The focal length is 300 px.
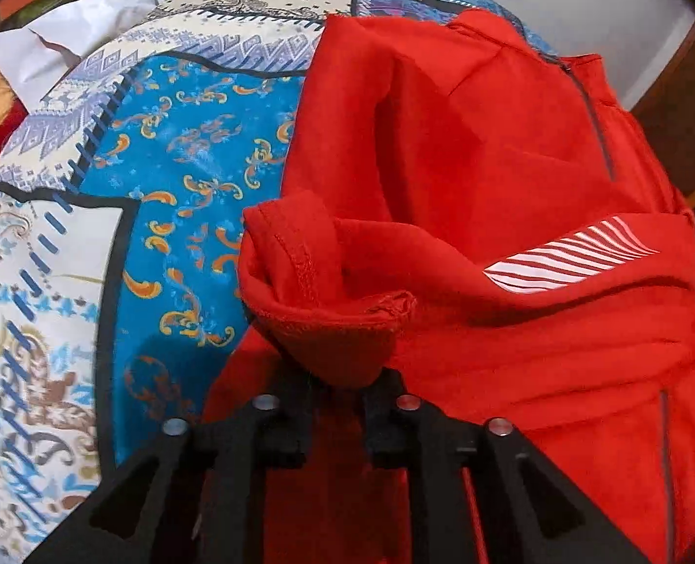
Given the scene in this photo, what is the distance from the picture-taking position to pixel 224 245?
0.12 meters

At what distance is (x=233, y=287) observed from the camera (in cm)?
11.9

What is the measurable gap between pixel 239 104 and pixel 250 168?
0.05 metres

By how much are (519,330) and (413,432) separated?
0.07 metres

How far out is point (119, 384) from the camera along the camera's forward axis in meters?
0.07

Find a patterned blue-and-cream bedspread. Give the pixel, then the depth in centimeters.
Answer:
(179, 160), 12.0 centimeters

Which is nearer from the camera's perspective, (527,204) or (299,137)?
(299,137)

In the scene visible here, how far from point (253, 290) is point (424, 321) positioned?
0.214ft

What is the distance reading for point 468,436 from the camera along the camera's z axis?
70mm

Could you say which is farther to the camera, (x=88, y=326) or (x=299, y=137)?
(x=299, y=137)

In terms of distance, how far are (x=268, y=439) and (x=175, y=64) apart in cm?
20.6

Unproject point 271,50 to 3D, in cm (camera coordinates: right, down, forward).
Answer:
(-5.2, -16.2, 16.0)

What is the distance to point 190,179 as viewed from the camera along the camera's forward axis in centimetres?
12.1

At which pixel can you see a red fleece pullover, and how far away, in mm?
(507, 160), 158 mm

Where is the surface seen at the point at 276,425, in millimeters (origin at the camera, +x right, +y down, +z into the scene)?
(-19, 40, 74)

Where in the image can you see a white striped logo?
(575, 255)

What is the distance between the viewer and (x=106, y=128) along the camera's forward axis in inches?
3.91

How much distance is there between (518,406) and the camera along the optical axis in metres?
0.10

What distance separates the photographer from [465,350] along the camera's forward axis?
0.11 metres

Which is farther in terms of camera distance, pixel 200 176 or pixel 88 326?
pixel 200 176
